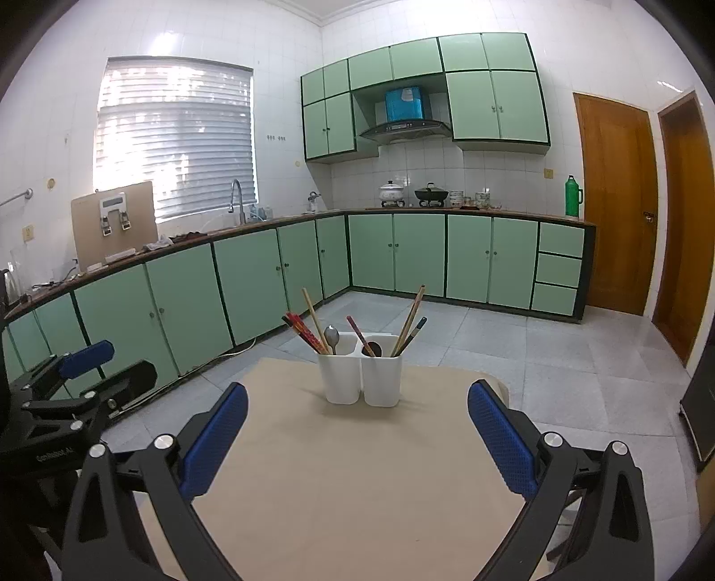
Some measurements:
distance to the black wok at pixel (431, 193) minus distance to the green flask at pixel (572, 189) - 0.69 m
distance to the hood at pixel (405, 128) minus distance to the blinds at pixel (177, 139) - 0.52 m
distance to the white pot at pixel (392, 193) minus distance to the dark counter at pixel (447, 211) - 0.40 m
distance to the spot at pixel (374, 264) minus distance to the spot at pixel (474, 241) - 0.58 m
distance between the white pot at pixel (392, 193) and the blinds at pixel (177, 139) - 1.92 m
the faucet at pixel (241, 212) camera depth - 1.93 m
